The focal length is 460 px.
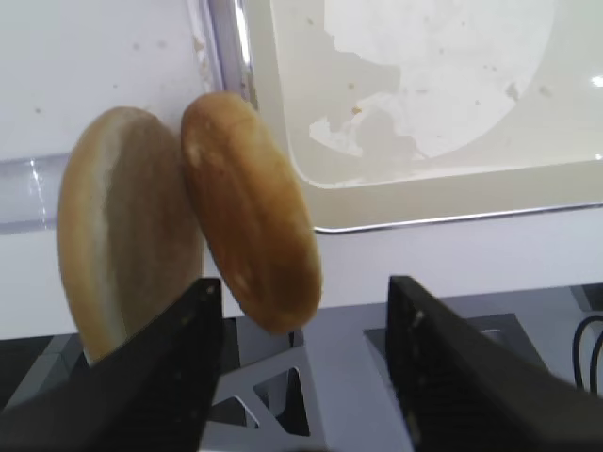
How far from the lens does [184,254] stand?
0.181 m

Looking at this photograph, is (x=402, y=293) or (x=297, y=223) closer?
(x=402, y=293)

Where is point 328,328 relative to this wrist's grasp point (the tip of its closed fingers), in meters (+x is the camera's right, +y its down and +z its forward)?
(0.028, 0.109, 0.392)

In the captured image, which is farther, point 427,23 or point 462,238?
point 462,238

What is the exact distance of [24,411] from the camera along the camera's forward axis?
62 millimetres

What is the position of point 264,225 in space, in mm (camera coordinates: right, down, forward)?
(-11, 6, 133)

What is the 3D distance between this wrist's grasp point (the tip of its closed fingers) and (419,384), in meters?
0.036

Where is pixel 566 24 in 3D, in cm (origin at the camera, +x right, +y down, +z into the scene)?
(10.5, -7.2, 18.5)

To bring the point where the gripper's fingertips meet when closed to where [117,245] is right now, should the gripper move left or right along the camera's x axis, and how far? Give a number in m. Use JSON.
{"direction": "left", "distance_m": 0.052}

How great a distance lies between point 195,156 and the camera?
16.9 cm

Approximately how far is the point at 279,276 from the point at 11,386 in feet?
3.514

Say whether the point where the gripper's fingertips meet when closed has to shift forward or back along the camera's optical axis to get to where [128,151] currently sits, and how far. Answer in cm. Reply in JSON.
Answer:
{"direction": "forward", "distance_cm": 2.2}

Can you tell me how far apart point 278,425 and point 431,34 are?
0.320m

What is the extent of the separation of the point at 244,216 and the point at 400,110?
95mm

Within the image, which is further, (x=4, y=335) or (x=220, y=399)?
(x=220, y=399)

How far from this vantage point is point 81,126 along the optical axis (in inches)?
7.93

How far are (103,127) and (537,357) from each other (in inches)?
16.88

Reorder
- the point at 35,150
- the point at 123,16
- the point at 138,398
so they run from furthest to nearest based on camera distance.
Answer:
the point at 35,150 > the point at 123,16 > the point at 138,398

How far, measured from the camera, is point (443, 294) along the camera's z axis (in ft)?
0.806

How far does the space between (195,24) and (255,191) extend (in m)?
0.092

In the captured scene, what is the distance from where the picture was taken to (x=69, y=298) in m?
0.123

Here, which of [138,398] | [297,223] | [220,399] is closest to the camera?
[138,398]

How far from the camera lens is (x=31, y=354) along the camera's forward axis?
964 millimetres

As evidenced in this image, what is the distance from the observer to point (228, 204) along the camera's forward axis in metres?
0.152

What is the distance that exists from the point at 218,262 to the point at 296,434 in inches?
10.48

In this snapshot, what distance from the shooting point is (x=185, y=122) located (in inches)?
6.50

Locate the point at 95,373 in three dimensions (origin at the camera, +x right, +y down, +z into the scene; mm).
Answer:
(-33, 27, 74)
